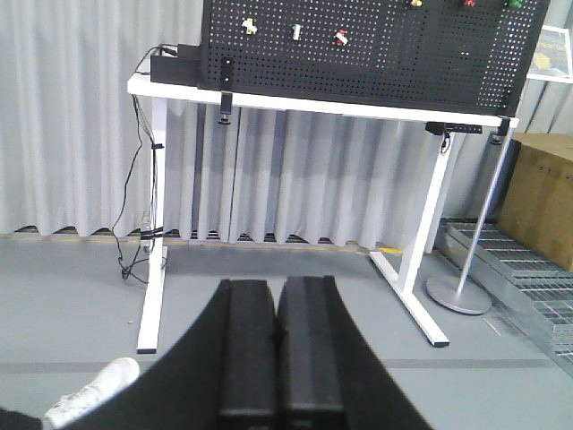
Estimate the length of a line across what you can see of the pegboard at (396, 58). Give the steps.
Real span ≈ 98.0 cm
Endpoints: (202, 58), (531, 58)
Span in pixels = 531 - 202 = 329 px
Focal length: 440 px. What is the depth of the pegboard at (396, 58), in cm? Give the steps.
Depth = focal length · real span / span in pixels = 440 · 98.0 / 329 = 131.1 cm
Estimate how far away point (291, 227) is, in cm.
222.1
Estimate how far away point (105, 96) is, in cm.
185.5
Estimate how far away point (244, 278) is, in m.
1.89
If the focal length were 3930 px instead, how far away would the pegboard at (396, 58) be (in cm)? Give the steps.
Depth = focal length · real span / span in pixels = 3930 · 98.0 / 329 = 1170.6 cm
